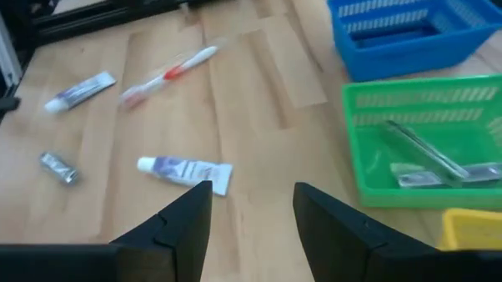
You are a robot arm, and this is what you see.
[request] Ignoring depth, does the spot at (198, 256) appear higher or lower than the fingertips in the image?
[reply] Lower.
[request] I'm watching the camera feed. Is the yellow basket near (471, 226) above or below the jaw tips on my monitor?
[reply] Below.
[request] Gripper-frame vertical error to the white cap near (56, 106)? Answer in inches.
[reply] Down: 1.1 inches.
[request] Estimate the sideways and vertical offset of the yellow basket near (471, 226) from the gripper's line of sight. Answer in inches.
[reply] Right: 5.9 inches, down: 2.3 inches.
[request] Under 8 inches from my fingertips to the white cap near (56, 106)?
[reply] No.
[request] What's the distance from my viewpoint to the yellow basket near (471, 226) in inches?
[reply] 7.0 inches.
